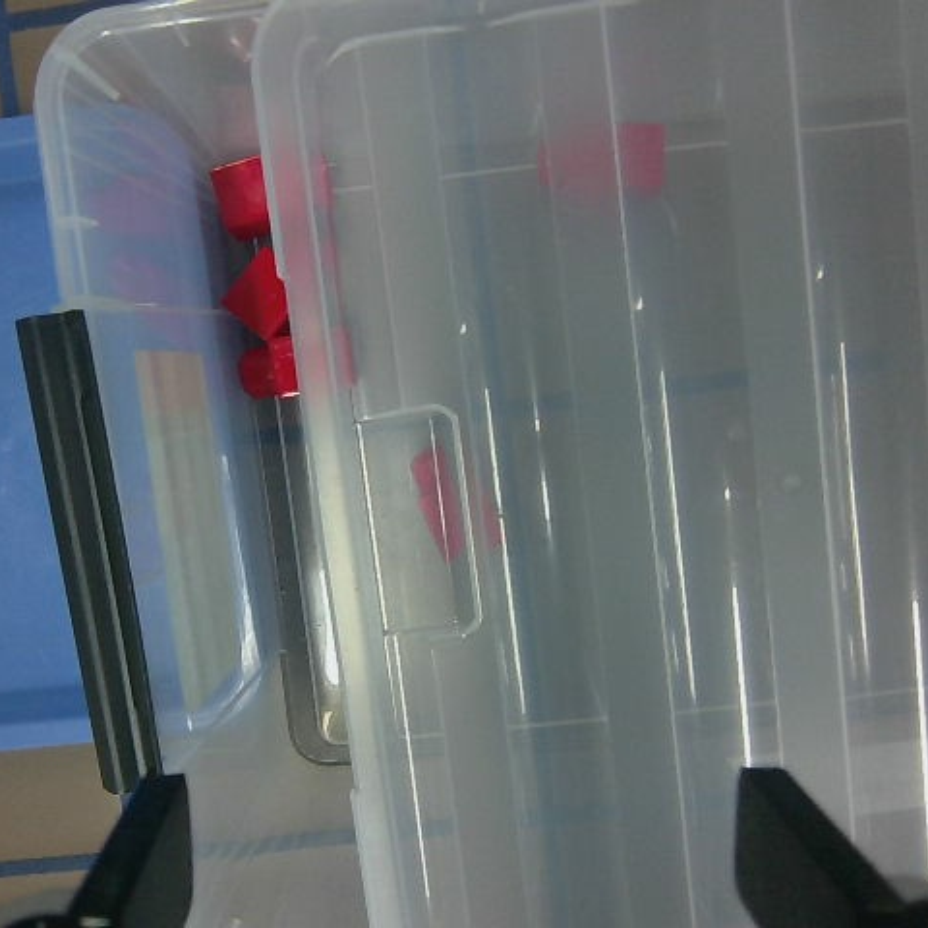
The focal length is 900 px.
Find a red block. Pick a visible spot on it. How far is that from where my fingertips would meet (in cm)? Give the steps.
Where the fingertips would meet: pixel (457, 789), depth ≈ 16.0 cm
Red block: pixel (238, 184), depth ≈ 44.4 cm
Ahead = object depth − fingertip depth = 44.4 − 16.0 = 28.4 cm
Right of the fingertips ≈ -8.6 cm
Down from the fingertips ≈ -19.7 cm
Total distance = √(ahead² + right² + down²) = √(28.4² + (-8.6)² + (-19.7)²) = 35.6 cm
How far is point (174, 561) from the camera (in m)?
0.361
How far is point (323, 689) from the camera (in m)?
0.507
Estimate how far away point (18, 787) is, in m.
0.520
